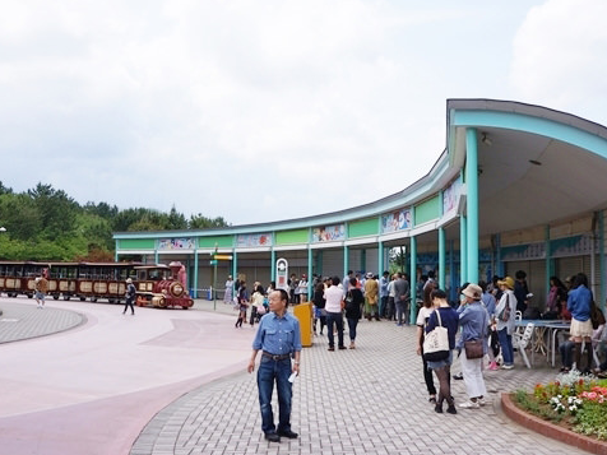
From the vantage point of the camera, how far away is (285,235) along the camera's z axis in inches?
1407

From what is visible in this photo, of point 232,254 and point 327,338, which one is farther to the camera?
point 232,254

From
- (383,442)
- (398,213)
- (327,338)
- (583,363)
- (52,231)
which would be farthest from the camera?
(52,231)

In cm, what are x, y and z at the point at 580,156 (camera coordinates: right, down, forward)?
(489, -126, 1243)

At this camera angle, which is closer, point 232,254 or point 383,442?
point 383,442

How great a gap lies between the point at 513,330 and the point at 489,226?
10.8 metres

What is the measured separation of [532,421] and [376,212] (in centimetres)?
1916

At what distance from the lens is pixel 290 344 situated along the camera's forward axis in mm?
7008

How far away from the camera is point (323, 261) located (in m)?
36.1

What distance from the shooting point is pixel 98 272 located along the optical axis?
3809cm

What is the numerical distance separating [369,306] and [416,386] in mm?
14701

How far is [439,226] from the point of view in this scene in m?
19.4

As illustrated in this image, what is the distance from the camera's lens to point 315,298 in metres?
16.9

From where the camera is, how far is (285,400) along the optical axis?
22.9 feet

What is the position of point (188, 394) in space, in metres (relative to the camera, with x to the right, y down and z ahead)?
(-1.60, 2.31, 9.78)

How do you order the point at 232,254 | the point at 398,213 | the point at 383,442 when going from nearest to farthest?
the point at 383,442, the point at 398,213, the point at 232,254

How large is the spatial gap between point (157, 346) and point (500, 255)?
13.0 metres

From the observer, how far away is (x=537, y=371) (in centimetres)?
1158

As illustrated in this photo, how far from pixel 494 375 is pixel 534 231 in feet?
34.4

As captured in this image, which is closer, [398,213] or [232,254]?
[398,213]

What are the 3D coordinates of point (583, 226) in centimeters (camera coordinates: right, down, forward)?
(669, -3, 1686)

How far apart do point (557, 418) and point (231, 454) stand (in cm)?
348

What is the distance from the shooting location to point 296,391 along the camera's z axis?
33.1ft
